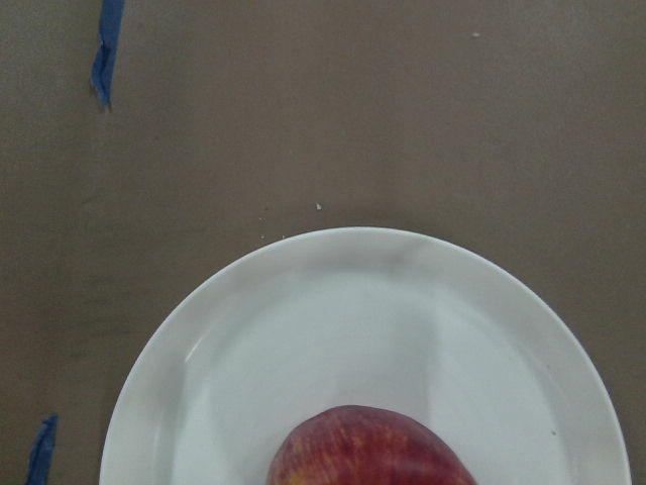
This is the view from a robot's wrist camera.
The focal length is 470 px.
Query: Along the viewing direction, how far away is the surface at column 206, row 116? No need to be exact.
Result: About 8 in
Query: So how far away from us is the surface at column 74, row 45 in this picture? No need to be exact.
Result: About 8 in
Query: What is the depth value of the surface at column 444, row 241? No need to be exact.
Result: About 7 in
